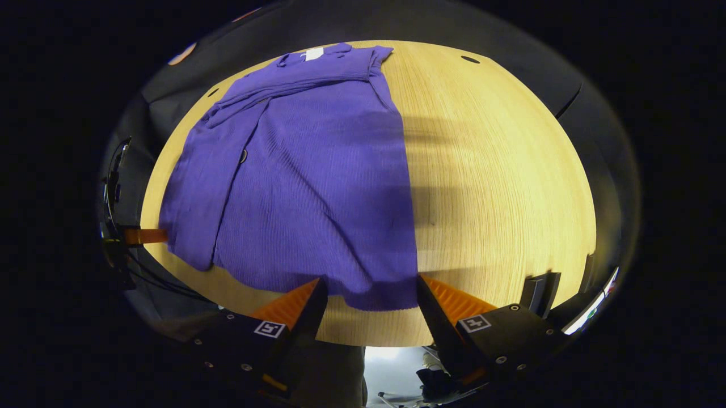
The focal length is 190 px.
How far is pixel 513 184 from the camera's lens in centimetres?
14.4

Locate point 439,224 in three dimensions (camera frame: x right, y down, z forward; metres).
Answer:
(0.063, 0.014, 0.143)

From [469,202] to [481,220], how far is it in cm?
2.2

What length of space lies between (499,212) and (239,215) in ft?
0.844

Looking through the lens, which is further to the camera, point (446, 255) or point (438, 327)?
point (446, 255)

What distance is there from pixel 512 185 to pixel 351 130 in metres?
0.183

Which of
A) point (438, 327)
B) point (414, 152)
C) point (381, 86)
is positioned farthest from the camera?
point (381, 86)

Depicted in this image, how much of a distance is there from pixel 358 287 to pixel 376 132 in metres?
0.163

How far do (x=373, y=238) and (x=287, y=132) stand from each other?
0.162 meters

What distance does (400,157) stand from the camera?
0.523 feet

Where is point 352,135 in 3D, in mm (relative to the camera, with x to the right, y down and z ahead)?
(-12, -85, 170)

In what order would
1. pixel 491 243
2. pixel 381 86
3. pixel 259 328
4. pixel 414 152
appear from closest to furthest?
pixel 259 328 < pixel 491 243 < pixel 414 152 < pixel 381 86

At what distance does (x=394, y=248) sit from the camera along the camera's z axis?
0.462 feet

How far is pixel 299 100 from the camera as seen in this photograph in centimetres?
19.6

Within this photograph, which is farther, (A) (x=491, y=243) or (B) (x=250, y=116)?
(B) (x=250, y=116)

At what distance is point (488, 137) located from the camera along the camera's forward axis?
16.2 centimetres

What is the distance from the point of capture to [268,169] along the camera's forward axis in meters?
0.166

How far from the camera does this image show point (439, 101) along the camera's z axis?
0.604 feet

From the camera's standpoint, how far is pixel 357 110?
0.179 m

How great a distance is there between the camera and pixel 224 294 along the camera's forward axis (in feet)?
0.480

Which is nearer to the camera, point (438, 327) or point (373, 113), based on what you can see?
point (438, 327)

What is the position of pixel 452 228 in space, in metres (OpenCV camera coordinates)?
(0.075, 0.018, 0.141)

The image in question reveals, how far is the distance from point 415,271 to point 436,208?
0.062 m
